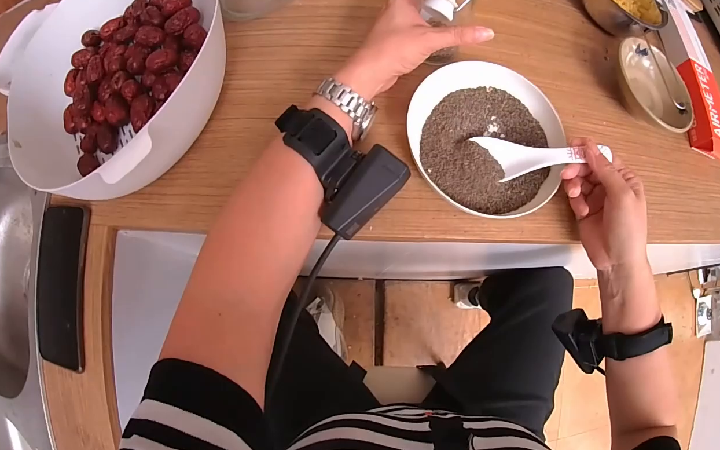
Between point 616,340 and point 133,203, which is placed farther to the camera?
point 133,203

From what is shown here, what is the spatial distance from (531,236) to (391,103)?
17.2cm

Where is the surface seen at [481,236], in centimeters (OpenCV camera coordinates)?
(10.1, 1.0, 28.6)

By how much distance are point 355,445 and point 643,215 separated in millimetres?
281

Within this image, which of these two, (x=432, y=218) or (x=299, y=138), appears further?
(x=432, y=218)

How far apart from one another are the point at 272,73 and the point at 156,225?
0.177 meters

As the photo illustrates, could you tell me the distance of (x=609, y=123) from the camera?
12.33 inches

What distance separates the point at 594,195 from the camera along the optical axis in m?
0.265

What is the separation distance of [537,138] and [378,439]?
0.932 ft

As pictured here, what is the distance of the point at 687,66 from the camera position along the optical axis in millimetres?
296

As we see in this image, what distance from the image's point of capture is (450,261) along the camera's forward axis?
39.19 inches

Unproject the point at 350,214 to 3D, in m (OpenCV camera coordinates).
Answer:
(-0.007, -0.007, 0.247)

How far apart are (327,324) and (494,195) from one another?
0.700 meters

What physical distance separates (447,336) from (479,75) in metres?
0.843

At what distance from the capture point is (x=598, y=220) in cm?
25.9

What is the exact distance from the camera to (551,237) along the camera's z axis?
0.289m

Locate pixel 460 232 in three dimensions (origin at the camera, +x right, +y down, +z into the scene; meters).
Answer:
(0.082, 0.006, 0.287)

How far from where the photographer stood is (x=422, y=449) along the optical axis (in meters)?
0.218

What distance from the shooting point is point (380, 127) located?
303mm

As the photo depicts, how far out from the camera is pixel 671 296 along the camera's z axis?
1.074 m
